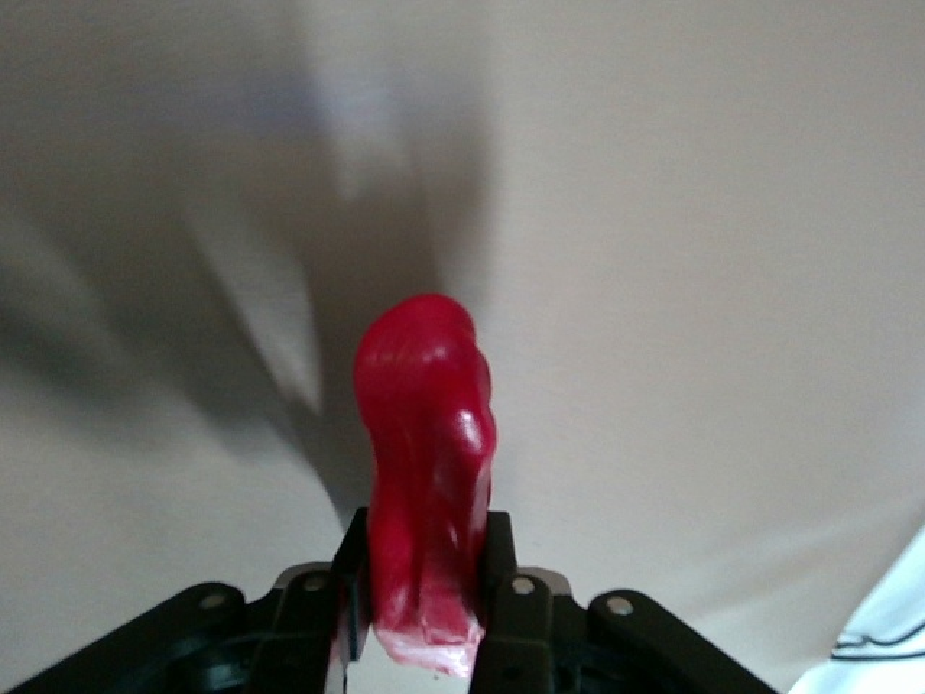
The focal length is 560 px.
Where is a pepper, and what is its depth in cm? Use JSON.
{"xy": [422, 382], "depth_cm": 10.6}
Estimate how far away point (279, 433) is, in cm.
14.5
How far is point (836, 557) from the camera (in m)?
0.364
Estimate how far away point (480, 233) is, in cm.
12.9
